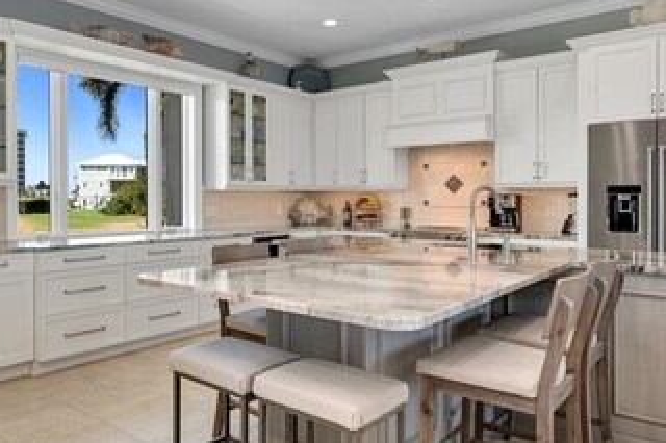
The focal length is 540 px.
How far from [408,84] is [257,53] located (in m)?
1.80

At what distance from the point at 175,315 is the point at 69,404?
1.45 m

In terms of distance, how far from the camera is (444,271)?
235 cm

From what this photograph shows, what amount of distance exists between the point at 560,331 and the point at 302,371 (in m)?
0.81

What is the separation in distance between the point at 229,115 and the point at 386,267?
11.3 ft

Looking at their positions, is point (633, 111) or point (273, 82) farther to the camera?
point (273, 82)

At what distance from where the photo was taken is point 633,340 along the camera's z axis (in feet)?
8.82

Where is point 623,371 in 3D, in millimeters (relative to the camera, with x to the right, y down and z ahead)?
(1306, 683, 2714)

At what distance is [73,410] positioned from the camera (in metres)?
2.98

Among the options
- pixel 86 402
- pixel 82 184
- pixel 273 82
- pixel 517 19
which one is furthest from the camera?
pixel 273 82

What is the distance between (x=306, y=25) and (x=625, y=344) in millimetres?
4023

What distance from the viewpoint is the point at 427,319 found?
145cm

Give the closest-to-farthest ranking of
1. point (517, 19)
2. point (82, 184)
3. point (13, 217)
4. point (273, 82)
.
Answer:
point (13, 217) → point (82, 184) → point (517, 19) → point (273, 82)

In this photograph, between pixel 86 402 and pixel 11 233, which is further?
pixel 11 233

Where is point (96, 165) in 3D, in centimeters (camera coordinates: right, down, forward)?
(-213, -51, 464)

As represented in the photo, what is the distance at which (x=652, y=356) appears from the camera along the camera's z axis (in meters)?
2.65

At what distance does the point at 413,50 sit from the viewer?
6126 mm

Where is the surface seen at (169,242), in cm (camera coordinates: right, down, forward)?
(-136, 17, 434)

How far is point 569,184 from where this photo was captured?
4934 mm

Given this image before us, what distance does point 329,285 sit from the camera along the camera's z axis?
6.14ft

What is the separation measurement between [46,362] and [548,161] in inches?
172

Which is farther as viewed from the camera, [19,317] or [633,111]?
[633,111]

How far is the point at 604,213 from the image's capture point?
4.39m
